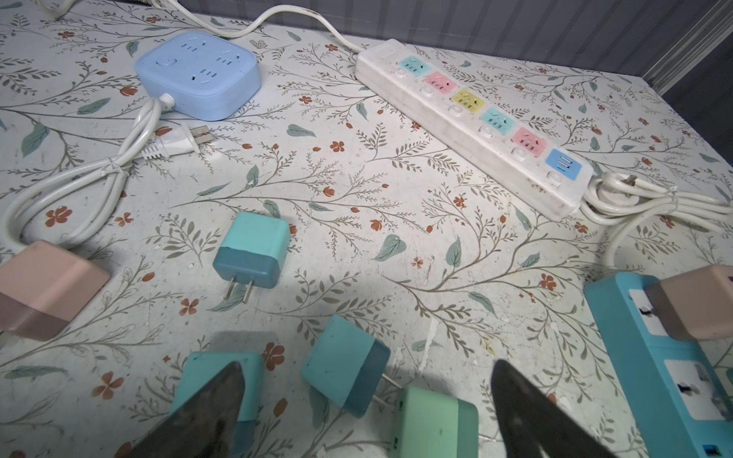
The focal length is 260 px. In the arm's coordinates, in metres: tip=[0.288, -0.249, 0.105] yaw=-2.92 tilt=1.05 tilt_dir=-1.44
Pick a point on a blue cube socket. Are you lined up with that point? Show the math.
Blue cube socket: at (344, 366)
Going straight down, the gripper lands at: (346, 389)
Offset right in the picture ~ -0.001 m
Offset up in the picture ~ 0.012 m
Picture right, in the arm's axes = (cos(yaw), sin(yaw)) = (cos(-2.92), sin(-2.92)) = (-0.976, -0.220)
Picture up, in the arm's axes = (-sin(yaw), cos(yaw)) = (0.220, -0.976)
Move = offset right * picture right + offset up * picture up = -0.001 * (-0.976, -0.220) + 0.012 * (0.220, -0.976) = (0.004, -0.011) m
Goal = tip + move = (0.288, -0.249) + (0.004, -0.011) = (0.292, -0.260) m
Length of the move = sqrt(0.004**2 + (-0.011)**2) = 0.012 m
Lined up (within 0.02 m)? 0.012 < 0.02, so yes
